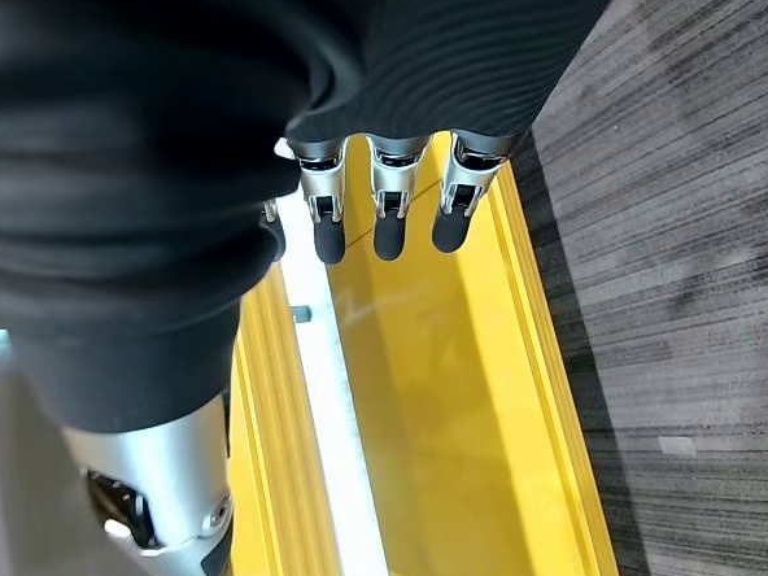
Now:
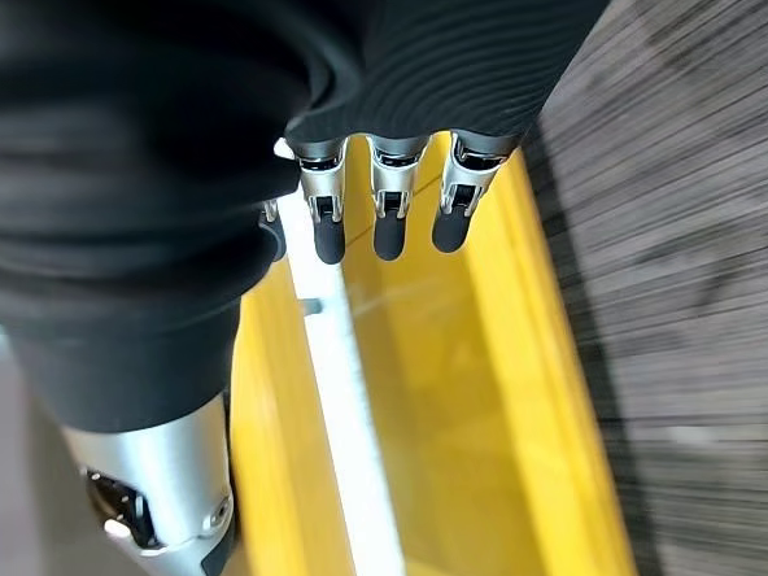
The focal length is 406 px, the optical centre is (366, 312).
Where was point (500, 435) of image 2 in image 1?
[488, 442]
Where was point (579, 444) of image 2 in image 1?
[567, 453]
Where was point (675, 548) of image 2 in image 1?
[661, 557]
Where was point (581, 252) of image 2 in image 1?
[571, 262]
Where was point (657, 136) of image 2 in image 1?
[648, 147]
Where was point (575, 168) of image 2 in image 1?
[565, 178]
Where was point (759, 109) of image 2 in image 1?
[749, 123]
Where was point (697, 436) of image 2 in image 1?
[683, 446]
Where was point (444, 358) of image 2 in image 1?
[433, 364]
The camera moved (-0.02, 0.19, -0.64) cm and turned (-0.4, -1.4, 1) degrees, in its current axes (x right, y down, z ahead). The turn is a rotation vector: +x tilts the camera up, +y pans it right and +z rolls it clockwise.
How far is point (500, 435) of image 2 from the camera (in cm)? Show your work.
In image 1: (488, 442)
Lens distortion: small
Corrected for the turn = (488, 442) rotated by (0.4, 1.4, -1) degrees = (501, 438)
Parallax in y = 438 − 435 = 3 px, too small to triangulate
Depth ≈ 55.2 cm
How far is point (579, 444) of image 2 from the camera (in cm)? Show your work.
In image 1: (567, 453)
Lens distortion: small
Corrected for the turn = (567, 453) rotated by (0.4, 1.4, -1) degrees = (581, 448)
Parallax in y = 448 − 444 = 4 px, too small to triangulate
Depth ≈ 45.2 cm
